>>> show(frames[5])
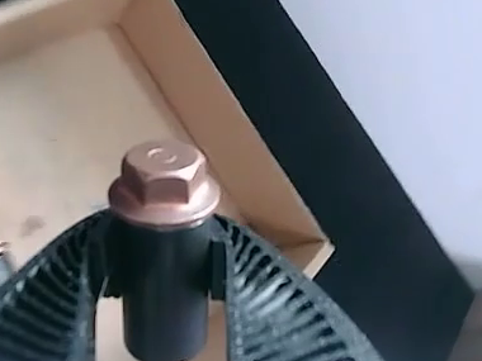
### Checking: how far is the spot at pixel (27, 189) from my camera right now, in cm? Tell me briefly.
23.4 cm, roughly.

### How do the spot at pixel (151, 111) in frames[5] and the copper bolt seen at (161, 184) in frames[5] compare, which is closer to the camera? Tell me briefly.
The nearer one is the copper bolt seen at (161, 184) in frames[5].

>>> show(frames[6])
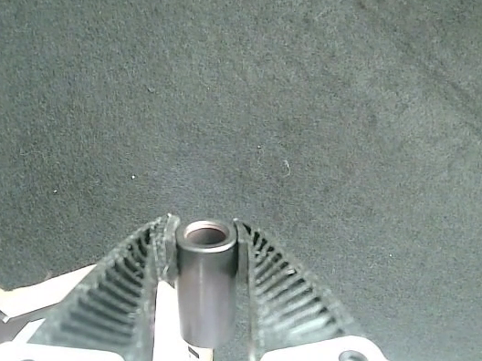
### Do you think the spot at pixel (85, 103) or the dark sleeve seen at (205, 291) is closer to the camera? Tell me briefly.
The dark sleeve seen at (205, 291) is nearer.

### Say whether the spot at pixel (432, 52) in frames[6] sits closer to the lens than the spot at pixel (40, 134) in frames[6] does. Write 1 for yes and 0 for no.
0

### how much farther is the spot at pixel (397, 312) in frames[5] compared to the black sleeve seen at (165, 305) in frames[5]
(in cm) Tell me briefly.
My estimate is 27.0 cm.

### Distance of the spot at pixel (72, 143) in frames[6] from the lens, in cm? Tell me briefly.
Somewhere near 22.6 cm.

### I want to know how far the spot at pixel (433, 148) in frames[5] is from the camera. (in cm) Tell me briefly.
It's roughly 39.1 cm from the lens.

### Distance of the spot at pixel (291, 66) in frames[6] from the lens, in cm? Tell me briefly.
Around 25.2 cm.

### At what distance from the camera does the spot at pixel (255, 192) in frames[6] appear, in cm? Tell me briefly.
I'd estimate 25.2 cm.

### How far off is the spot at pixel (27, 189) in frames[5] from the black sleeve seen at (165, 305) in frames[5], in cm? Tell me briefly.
That's roughly 13.7 cm.

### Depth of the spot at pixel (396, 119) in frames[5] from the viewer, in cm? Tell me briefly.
39.3 cm or so.

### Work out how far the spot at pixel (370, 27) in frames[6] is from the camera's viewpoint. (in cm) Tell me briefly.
It's 26.2 cm away.

